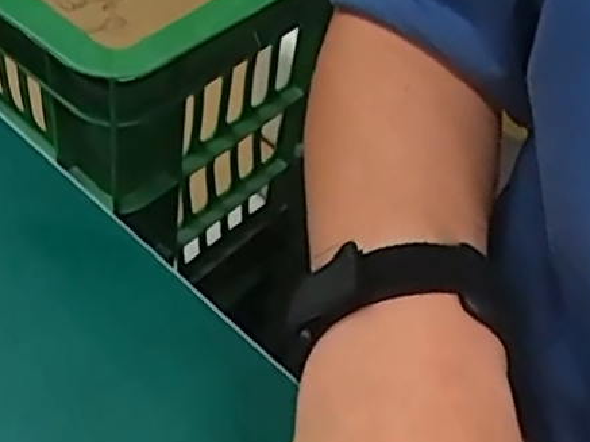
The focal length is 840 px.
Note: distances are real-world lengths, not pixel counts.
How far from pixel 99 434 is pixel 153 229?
156 millimetres

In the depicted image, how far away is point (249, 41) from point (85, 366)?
16.5 centimetres

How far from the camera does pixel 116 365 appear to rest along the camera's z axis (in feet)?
1.088

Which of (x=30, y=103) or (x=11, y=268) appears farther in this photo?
(x=30, y=103)

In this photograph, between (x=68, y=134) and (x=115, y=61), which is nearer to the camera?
(x=115, y=61)

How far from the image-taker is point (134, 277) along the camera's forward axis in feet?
1.185

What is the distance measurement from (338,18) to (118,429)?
0.636 feet

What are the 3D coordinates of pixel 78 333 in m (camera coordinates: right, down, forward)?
(-0.089, 0.046, 0.339)

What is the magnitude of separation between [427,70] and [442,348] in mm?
121

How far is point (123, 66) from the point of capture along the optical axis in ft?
1.057

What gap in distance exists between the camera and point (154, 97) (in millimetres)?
351

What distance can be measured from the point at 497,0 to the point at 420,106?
0.047 m

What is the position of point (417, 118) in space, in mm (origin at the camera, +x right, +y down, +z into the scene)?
(46, -39, 321)

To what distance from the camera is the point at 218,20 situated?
34.6 cm

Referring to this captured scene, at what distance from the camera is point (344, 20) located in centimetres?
36.0

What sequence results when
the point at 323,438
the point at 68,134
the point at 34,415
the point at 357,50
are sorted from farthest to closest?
the point at 68,134
the point at 357,50
the point at 34,415
the point at 323,438

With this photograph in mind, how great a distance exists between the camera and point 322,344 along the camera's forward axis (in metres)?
0.269

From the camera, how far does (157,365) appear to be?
0.332 m

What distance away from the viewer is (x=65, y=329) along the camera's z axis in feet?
1.115

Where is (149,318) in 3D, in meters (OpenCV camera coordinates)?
(-0.061, 0.040, 0.347)

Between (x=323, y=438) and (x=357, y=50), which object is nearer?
(x=323, y=438)

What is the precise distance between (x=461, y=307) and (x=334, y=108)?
0.118 m

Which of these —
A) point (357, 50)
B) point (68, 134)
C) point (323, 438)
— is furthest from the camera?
point (68, 134)
